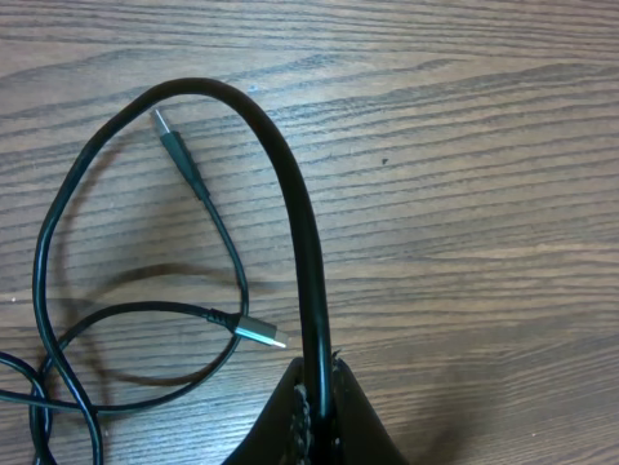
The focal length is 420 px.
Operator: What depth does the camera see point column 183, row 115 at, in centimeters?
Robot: 22.4 centimeters
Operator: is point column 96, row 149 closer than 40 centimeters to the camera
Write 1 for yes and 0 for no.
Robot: 1
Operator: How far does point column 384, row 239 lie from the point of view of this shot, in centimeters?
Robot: 25.7 centimeters
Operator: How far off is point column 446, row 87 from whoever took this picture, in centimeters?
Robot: 25.2 centimeters
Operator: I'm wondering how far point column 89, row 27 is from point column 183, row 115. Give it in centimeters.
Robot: 5.9 centimeters
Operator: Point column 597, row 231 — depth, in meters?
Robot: 0.290 meters
